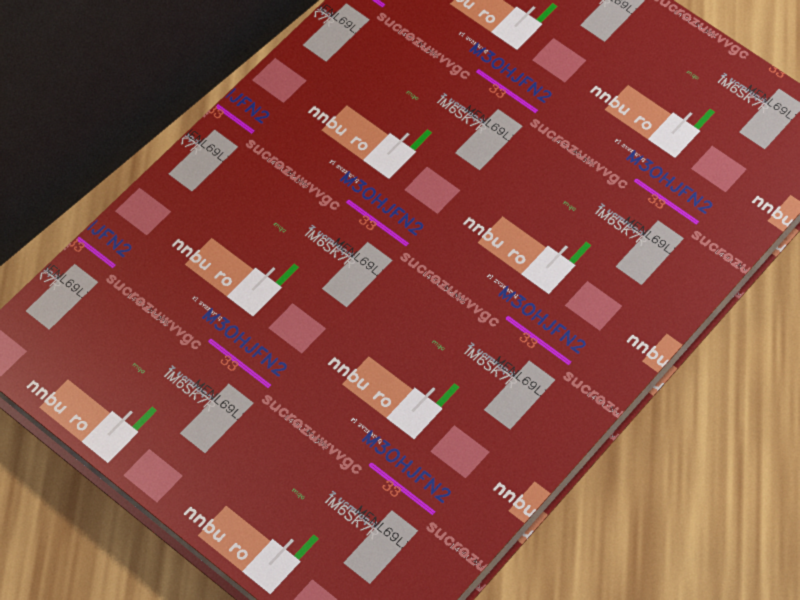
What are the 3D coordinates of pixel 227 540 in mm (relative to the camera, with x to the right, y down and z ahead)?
(-41, 58, 572)

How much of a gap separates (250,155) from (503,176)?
0.218 feet

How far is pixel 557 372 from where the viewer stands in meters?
0.59

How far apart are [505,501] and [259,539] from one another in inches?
2.36

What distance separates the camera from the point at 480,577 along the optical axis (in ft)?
1.90

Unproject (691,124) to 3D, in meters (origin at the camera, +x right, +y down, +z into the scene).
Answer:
(0.077, -0.046, 0.629)

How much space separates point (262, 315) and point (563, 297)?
0.08m

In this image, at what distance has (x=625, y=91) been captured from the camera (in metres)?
0.63

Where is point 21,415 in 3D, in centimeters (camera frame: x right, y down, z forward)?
(-9.6, 2.9, 60.3)

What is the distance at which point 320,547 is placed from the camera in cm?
57.2

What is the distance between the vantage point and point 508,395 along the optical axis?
0.59 metres

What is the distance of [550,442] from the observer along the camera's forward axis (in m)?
0.58

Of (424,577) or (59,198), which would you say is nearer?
(424,577)

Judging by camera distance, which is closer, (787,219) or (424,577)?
(424,577)

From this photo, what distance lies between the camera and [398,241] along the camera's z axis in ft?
2.01

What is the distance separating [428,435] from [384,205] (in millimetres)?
67

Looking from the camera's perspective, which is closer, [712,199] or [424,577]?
[424,577]

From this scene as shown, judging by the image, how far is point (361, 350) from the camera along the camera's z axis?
0.60 metres

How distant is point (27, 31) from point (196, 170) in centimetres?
7.5

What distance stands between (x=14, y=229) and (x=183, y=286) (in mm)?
49

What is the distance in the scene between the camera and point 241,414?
1.931 feet
